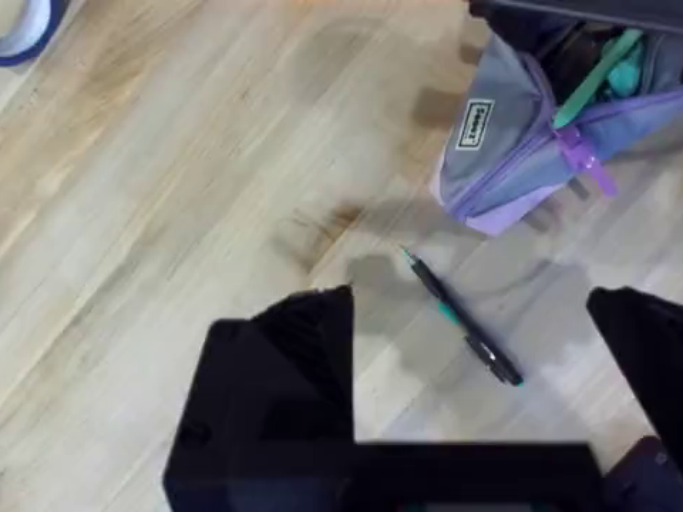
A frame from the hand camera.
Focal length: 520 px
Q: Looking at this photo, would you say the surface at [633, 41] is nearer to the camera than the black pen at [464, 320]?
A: Yes.
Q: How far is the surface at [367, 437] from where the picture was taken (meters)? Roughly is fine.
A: About 0.44 m.
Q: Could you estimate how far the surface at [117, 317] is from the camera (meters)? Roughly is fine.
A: About 0.48 m.
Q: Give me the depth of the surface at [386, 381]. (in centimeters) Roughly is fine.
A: About 44 cm.
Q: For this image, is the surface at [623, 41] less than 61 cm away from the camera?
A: Yes.
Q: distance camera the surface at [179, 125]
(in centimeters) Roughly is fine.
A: About 47 cm.
